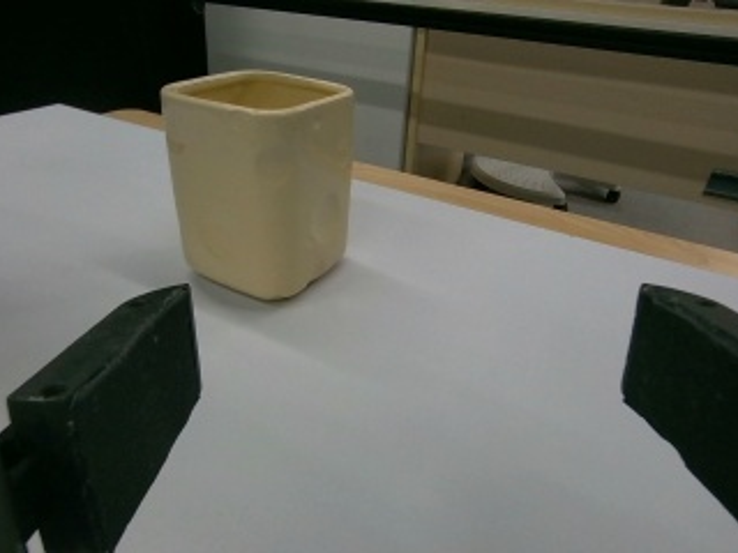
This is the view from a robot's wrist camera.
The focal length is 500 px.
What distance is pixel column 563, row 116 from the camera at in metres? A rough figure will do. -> 1.32
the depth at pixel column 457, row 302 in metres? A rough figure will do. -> 0.30
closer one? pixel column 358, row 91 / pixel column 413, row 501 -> pixel column 413, row 501
